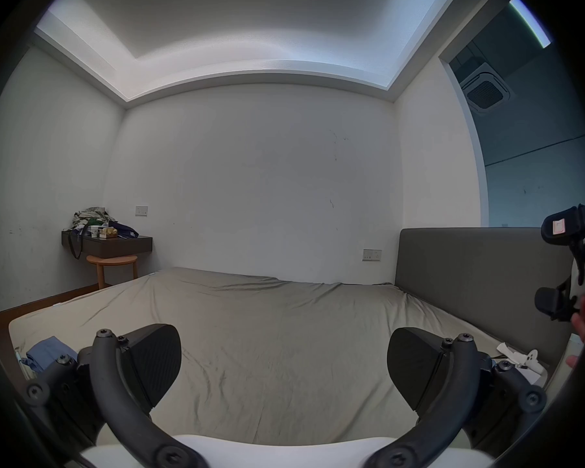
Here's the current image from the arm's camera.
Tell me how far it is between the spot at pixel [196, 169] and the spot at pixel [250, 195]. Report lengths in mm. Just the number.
582
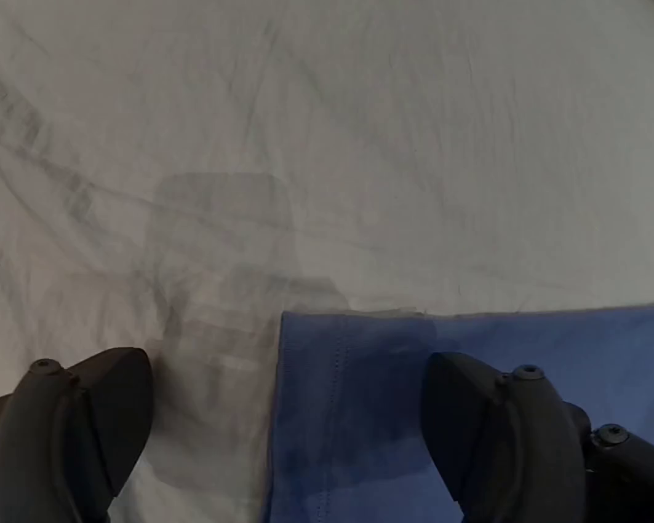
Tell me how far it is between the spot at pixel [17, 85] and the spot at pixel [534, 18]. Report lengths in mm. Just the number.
329
